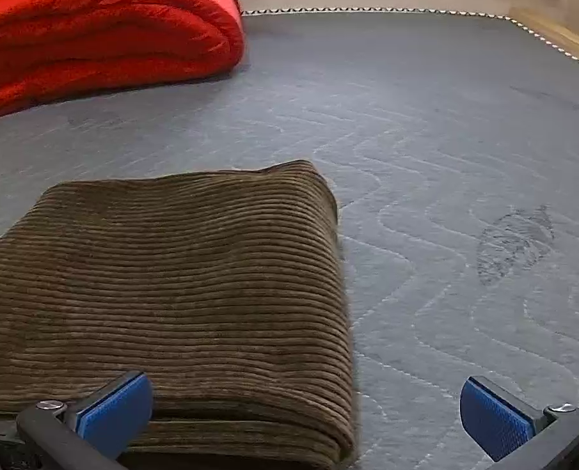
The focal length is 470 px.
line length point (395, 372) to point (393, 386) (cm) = 1.3
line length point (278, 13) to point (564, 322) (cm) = 126.5
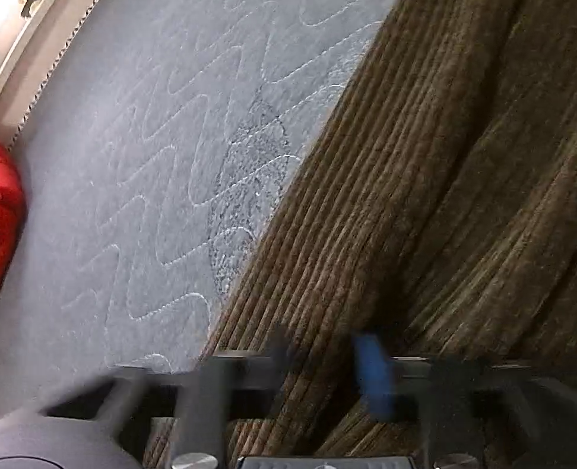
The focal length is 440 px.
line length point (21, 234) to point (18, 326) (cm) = 22.3
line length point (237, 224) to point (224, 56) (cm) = 19.8
